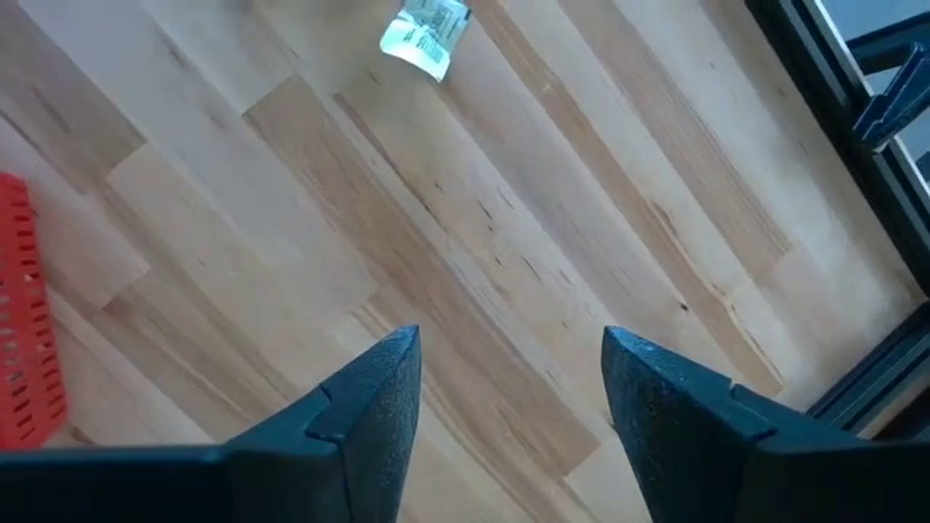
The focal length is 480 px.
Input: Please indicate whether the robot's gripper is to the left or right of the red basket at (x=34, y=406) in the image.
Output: right
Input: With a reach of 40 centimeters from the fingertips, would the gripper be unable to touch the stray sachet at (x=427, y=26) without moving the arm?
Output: no
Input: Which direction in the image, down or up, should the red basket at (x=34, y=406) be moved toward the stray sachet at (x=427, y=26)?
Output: up
